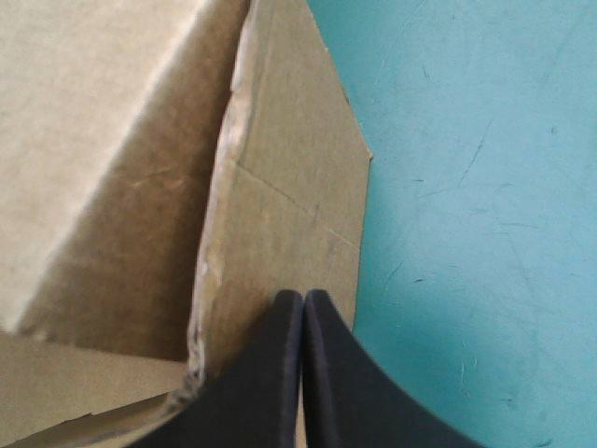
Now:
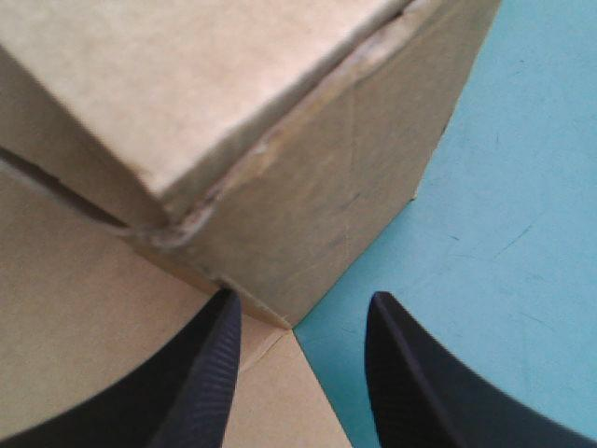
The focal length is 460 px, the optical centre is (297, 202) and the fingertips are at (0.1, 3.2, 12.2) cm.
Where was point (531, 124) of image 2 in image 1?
[451, 44]
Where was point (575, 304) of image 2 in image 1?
[547, 195]
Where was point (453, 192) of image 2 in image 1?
[402, 139]
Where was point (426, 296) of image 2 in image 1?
[413, 242]
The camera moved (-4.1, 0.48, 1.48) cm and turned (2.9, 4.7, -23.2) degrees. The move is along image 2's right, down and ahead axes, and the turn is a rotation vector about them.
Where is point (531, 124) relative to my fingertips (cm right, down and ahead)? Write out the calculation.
Same point in image 1: (451, 44)
Lens distortion: small
With the camera's turn undone = (451, 44) rotated by (-2.9, -4.7, 23.2) degrees = (452, 136)
Disparity in x = 452 − 531 = -79 px
Pixels from centre = 452 − 297 = 155 px
Depth = (focal length × move right − pixels from centre × move ahead) ÷ disparity = (460 × (-4.1) − 155 × 1.48) ÷ (-79) = (-1886 − 229.4) ÷ (-79) = -2115.4 ÷ (-79) = 26.8 cm
Right of the camera = (x − centre x) × depth ÷ focal length = (531 − 297) × 26.8 ÷ 460 = 13.6 cm
Down from the camera = (y − centre y) × depth ÷ focal length = (124 − 202) × 26.8 ÷ 460 = -4.5 cm
From the fingertips = (right, down, depth) − fingertips = (13.6, -4.5, 26.8) − (0.1, 3.2, 12.2) = (13.5, -7.7, 14.6) cm
If I closed now, would that point be between the fingertips? no
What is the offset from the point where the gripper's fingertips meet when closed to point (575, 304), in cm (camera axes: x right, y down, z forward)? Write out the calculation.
Same point in image 1: (547, 195)
Lens distortion: small
With the camera's turn undone = (547, 195) rotated by (-2.9, -4.7, 23.2) degrees = (481, 306)
Disparity in x = 481 − 575 = -94 px
Pixels from centre = 481 − 297 = 184 px
Depth = (focal length × move right − pixels from centre × move ahead) ÷ disparity = (460 × (-4.1) − 184 × 1.48) ÷ (-94) = (-1886 − 272.32) ÷ (-94) = -2158.32 ÷ (-94) = 23.0 cm
Right of the camera ≈ 13.7 cm
Down from the camera ≈ 5.0 cm
From the fingertips = (right, down, depth) − fingertips = (13.7, 5.0, 23.0) − (0.1, 3.2, 12.2) = (13.6, 1.8, 10.8) cm
If I closed now, would that point be between the fingertips? no
